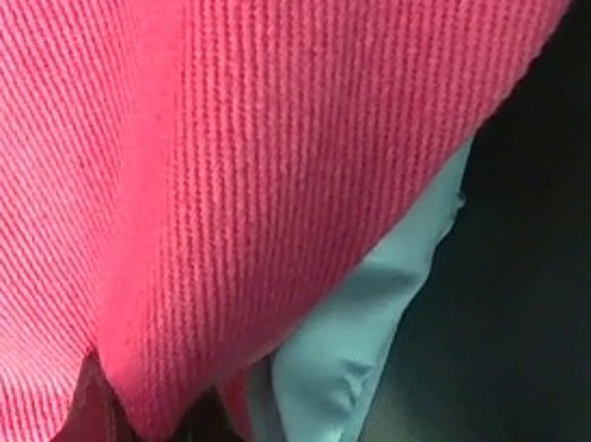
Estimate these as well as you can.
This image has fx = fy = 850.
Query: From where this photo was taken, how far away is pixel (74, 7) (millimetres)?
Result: 116 mm
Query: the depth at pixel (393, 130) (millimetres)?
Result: 110 mm
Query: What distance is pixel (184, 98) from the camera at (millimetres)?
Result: 99 mm
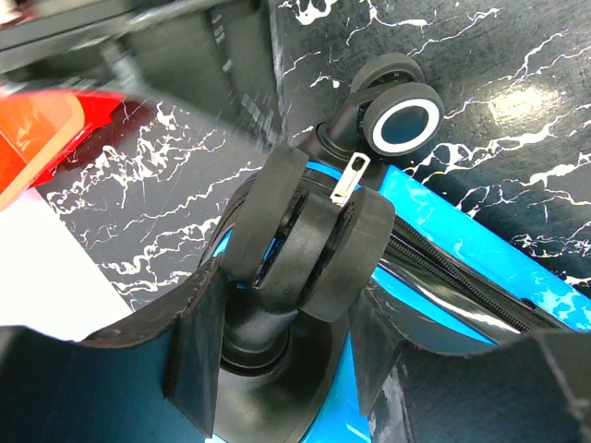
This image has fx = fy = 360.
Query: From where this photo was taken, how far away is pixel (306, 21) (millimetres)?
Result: 284 mm
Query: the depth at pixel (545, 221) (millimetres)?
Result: 291 mm
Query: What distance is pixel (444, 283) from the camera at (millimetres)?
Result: 203 mm
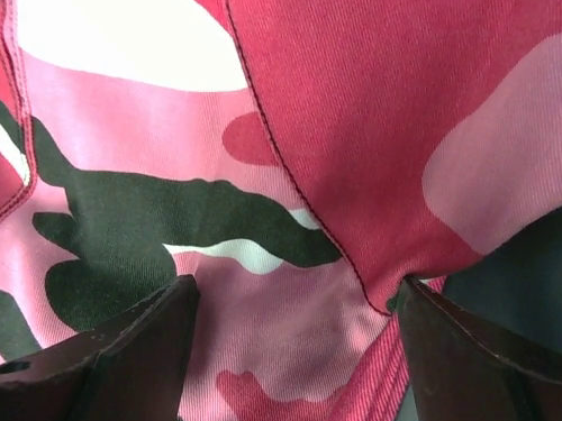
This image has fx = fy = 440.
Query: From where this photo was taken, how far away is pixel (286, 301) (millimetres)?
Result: 140 mm
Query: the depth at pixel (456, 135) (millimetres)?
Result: 118 mm
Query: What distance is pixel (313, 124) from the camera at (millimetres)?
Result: 122 mm
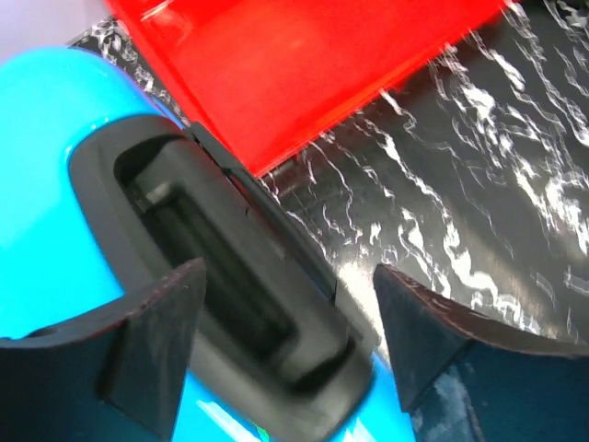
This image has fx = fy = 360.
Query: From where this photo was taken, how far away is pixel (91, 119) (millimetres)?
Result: 210 mm
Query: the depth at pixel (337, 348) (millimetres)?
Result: 208 mm
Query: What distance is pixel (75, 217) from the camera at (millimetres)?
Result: 203 mm
